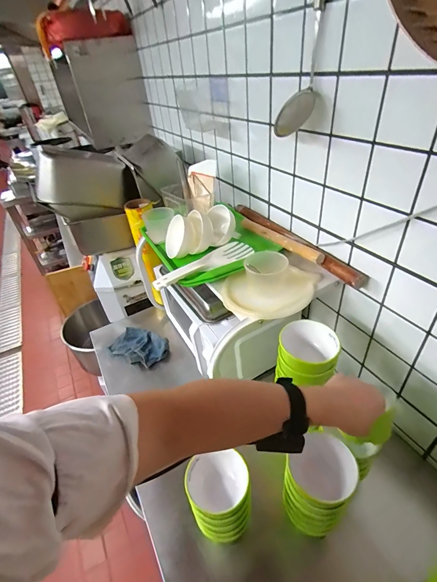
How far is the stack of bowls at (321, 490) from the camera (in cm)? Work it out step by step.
Edge pixels: (320, 432), (320, 537)
Actual size ≈ 18.7 cm
Size in pixels = 537 − 432 = 105 px
Focal length ≈ 300 px
Depth = focal length × actual size ÷ size in pixels = 300 × 18.7 ÷ 105 = 53.4 cm
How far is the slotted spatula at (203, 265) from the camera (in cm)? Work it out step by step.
Edge pixels: (152, 282), (250, 246)
Actual size ≈ 25.9 cm
Size in pixels = √((250 − 152)² + (282 − 246)²) = 104 px
Depth = focal length × actual size ÷ size in pixels = 300 × 25.9 ÷ 104 = 74.7 cm
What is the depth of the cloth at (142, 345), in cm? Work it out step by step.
Edge pixels: (116, 337), (166, 360)
Actual size ≈ 18.9 cm
Size in pixels = √((166 − 116)² + (360 − 337)²) = 55 px
Depth = focal length × actual size ÷ size in pixels = 300 × 18.9 ÷ 55 = 103.1 cm
